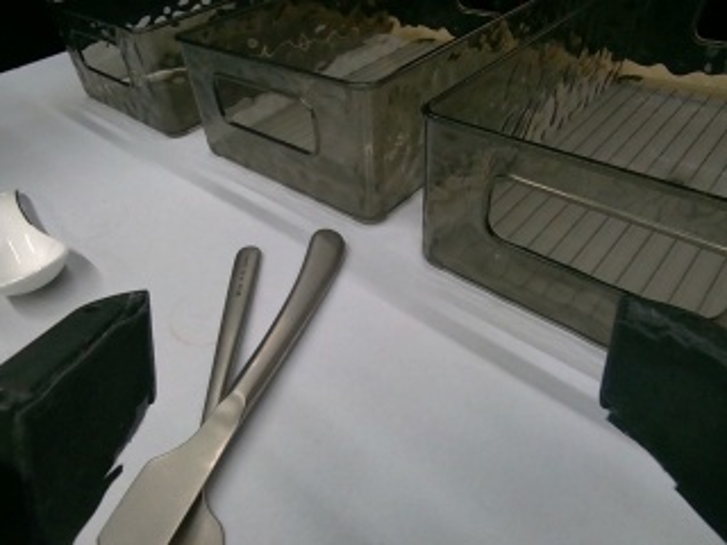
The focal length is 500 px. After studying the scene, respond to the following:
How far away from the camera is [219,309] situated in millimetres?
224

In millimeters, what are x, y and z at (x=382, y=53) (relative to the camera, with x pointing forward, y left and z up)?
(444, -17, 196)

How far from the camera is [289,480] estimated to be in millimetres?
165

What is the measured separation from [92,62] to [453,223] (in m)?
0.335

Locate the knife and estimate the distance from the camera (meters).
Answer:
(278,330), 0.207 meters

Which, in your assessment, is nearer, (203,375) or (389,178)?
(203,375)

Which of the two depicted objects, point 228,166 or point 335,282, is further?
point 228,166

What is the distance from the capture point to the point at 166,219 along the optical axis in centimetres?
27.7

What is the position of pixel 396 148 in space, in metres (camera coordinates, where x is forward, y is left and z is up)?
(0.247, -0.016, 0.061)

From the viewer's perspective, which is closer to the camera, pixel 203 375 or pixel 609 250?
pixel 203 375

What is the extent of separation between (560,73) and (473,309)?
159 millimetres

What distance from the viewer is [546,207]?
26.4cm

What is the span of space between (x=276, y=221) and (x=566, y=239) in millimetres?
148

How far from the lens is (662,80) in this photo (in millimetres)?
360

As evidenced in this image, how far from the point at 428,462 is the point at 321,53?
34.7 centimetres

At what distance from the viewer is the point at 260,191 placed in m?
0.291

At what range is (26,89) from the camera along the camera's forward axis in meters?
0.445

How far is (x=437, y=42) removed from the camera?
0.453 meters
